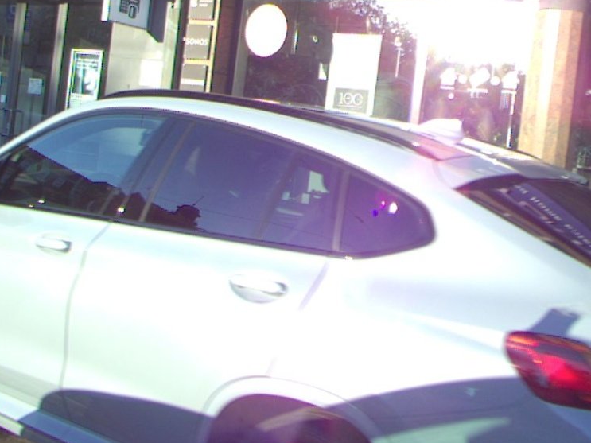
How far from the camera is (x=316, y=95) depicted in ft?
33.4

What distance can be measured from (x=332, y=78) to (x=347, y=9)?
3.09 m

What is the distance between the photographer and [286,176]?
2569 millimetres

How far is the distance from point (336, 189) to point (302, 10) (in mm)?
9215

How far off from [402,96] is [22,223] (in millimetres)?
10932

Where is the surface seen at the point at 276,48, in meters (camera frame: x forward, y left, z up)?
(9.24, 0.21, 1.96)

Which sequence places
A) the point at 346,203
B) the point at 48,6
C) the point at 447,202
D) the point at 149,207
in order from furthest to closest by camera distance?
1. the point at 48,6
2. the point at 149,207
3. the point at 346,203
4. the point at 447,202

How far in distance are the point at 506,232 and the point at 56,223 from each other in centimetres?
175

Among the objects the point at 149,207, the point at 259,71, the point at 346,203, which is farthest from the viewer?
the point at 259,71

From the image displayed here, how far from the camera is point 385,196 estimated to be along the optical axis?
94.3 inches

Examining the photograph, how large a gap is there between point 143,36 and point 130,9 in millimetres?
442

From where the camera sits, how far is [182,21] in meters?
9.66

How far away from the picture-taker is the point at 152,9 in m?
10.0

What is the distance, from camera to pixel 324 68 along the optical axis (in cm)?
1011

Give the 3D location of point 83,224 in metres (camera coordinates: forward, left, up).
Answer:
(3.07, 0.77, 0.00)

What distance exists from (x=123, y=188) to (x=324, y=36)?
8529 mm

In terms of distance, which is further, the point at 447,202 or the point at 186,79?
the point at 186,79

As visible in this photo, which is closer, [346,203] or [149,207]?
[346,203]

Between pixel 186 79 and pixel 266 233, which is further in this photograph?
pixel 186 79

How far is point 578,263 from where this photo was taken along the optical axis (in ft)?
6.90

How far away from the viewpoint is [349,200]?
231cm

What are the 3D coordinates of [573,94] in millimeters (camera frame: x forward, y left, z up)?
(6766, -2507, 1097)

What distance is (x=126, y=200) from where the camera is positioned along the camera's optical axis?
379 centimetres
